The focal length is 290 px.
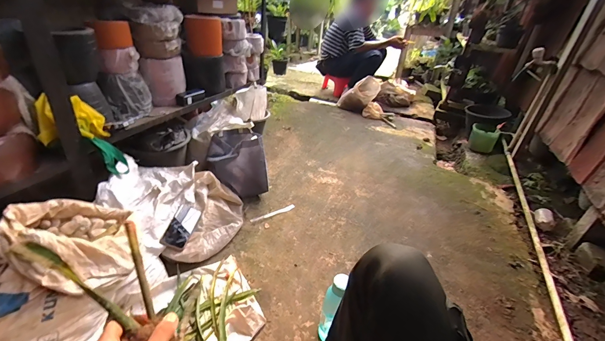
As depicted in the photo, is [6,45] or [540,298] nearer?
[6,45]

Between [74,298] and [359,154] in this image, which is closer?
[74,298]

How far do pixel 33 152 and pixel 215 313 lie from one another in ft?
2.140

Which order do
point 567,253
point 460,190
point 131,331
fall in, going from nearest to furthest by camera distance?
point 131,331, point 567,253, point 460,190

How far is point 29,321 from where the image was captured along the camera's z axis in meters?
0.562

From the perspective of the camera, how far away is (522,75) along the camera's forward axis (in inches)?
61.52

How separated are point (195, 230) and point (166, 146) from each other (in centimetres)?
38.9

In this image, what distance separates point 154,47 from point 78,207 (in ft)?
2.237

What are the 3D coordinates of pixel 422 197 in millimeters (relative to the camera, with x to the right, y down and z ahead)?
(578, 130, 1392)

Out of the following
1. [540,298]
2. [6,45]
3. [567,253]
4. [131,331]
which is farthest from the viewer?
[567,253]

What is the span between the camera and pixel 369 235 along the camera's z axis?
1126 mm

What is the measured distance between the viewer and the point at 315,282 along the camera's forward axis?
0.930 m

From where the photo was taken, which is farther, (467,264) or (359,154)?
(359,154)

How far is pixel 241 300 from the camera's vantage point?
844 millimetres

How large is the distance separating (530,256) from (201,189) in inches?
50.59

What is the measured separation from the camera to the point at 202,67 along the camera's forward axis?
1342 mm

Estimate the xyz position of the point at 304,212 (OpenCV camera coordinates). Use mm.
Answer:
(7, 177, 1231)

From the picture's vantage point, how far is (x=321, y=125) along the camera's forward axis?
2.044 m

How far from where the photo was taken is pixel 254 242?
1057 mm

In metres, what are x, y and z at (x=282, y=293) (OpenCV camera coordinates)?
(-0.060, 0.379, 0.887)

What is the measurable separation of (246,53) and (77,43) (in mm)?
817

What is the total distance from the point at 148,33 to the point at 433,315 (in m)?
1.270

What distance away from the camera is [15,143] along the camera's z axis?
0.735 m
